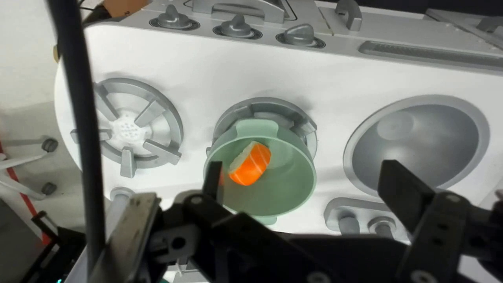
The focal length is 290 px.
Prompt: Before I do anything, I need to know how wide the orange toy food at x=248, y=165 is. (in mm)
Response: Approximately 34 mm.

